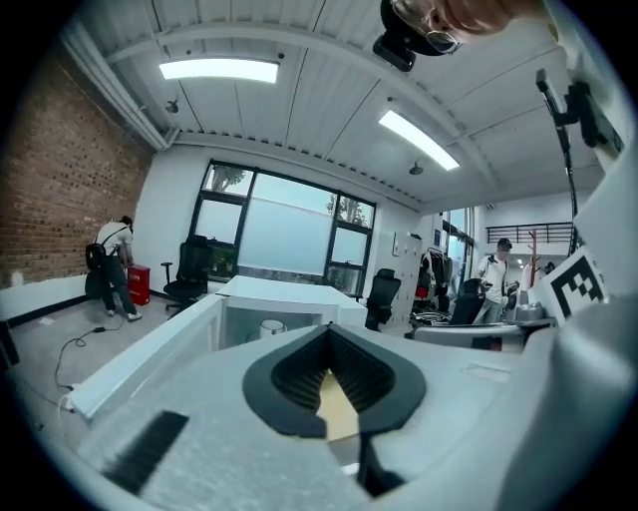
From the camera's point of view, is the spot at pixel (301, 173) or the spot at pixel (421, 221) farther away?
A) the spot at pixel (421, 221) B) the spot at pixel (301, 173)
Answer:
A) the spot at pixel (421, 221)
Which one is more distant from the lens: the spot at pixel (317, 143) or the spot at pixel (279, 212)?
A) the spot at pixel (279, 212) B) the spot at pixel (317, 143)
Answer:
A) the spot at pixel (279, 212)
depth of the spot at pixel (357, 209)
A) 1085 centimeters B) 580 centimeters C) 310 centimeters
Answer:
C) 310 centimeters
